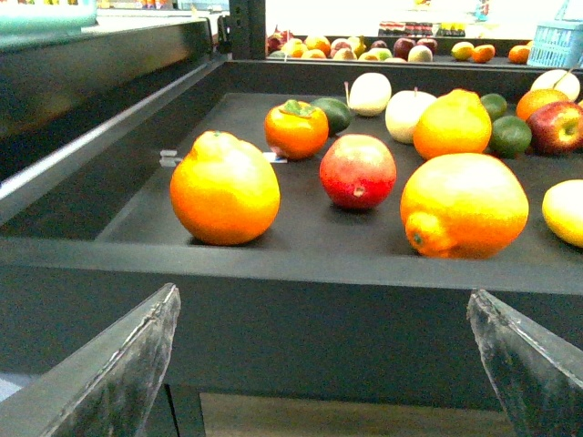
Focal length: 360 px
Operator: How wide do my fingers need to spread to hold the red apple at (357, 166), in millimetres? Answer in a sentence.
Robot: A gripper closing on the red apple at (357, 166) needs an opening of about 73 millimetres.
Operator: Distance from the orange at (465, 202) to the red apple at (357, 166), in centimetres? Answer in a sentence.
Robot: The vector from the red apple at (357, 166) to the orange at (465, 202) has a length of 11.2 centimetres.
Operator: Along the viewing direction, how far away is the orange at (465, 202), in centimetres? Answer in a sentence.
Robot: Seen from the camera, the orange at (465, 202) lies at a depth of 25.0 centimetres.
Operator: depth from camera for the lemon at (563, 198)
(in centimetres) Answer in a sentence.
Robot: The lemon at (563, 198) lies at roughly 30.7 centimetres from the camera.
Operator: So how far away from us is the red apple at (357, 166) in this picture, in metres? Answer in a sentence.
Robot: The red apple at (357, 166) has a depth from the camera of 0.337 metres.
